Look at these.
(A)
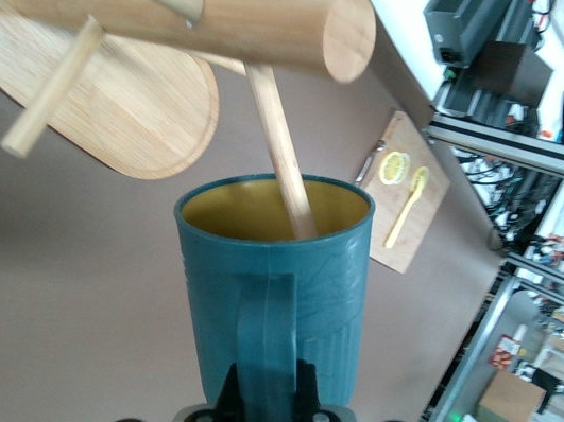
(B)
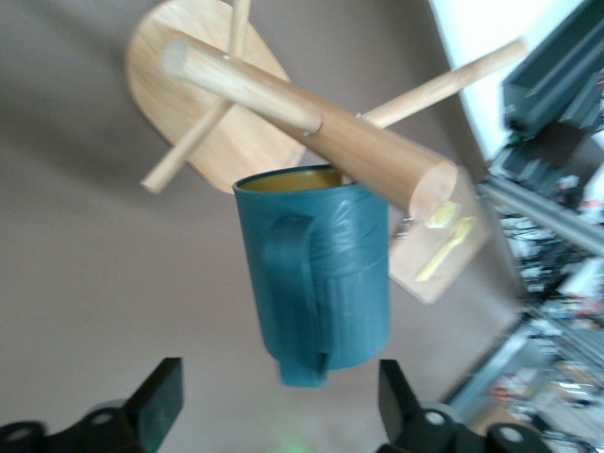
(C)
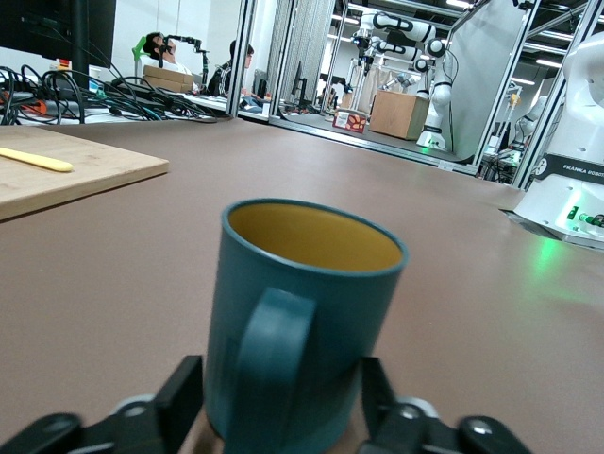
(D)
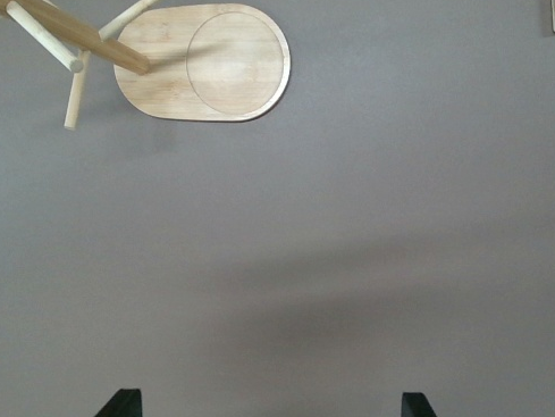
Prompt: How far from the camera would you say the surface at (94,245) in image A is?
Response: 0.400 m

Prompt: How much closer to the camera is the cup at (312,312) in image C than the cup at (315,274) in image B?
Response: 0.050 m

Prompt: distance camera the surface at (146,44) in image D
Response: 0.558 m

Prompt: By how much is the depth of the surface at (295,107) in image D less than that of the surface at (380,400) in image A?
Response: 0.649 m

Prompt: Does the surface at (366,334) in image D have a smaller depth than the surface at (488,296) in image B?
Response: yep

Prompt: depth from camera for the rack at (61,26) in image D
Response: 0.382 m

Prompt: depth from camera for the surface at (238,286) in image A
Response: 0.142 m

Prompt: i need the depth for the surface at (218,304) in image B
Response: 0.521 m

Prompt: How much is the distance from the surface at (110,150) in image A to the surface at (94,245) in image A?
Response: 0.096 m

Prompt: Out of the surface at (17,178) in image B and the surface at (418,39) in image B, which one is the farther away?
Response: the surface at (418,39) in image B

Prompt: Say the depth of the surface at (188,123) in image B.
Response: 0.356 m

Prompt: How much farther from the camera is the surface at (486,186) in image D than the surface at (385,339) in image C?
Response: 0.283 m

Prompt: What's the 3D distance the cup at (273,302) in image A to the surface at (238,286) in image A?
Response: 0.019 m

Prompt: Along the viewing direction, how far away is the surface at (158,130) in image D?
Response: 0.577 m

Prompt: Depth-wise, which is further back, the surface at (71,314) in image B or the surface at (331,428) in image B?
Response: the surface at (331,428) in image B

